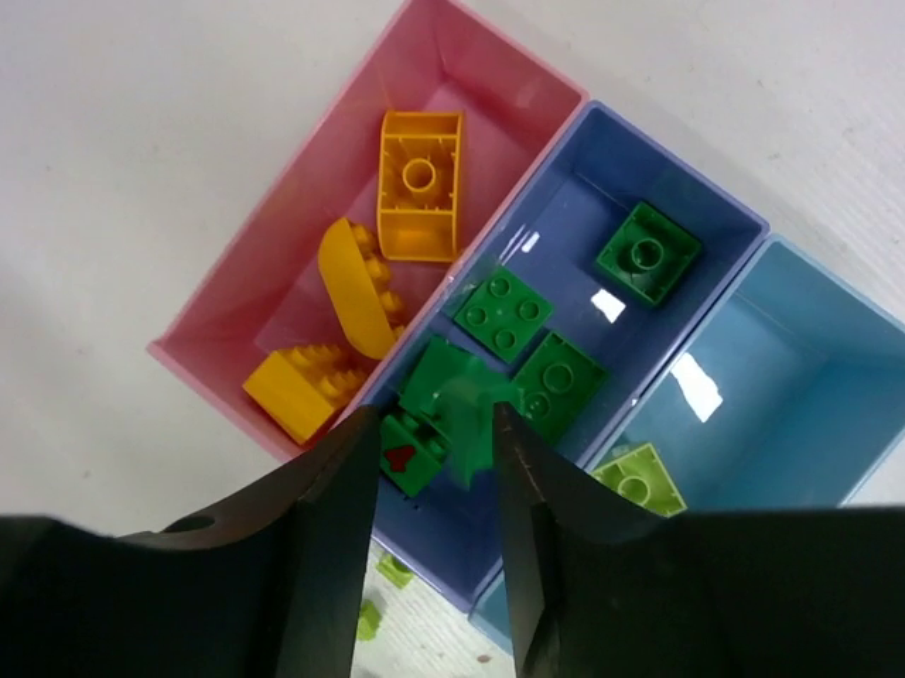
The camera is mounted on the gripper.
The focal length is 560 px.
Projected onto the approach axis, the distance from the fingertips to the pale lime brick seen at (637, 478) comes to 1.0 inches.
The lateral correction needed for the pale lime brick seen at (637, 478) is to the right.
